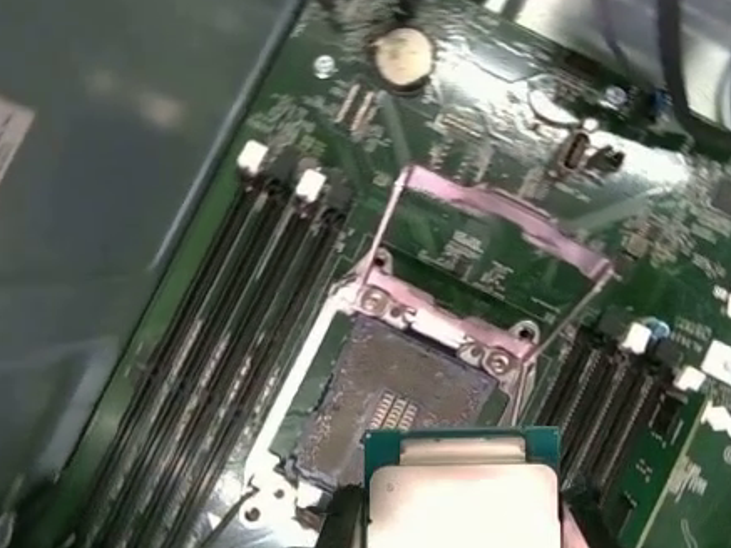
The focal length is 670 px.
* **less depth (the open socket near (385, 408) vs the cpu near (460, 542)):** The cpu.
* **the spot at (470, 241) depth (from camera):** 22.6 cm.
* **the spot at (74, 221) or the spot at (716, 515) in front:** The spot at (74, 221).
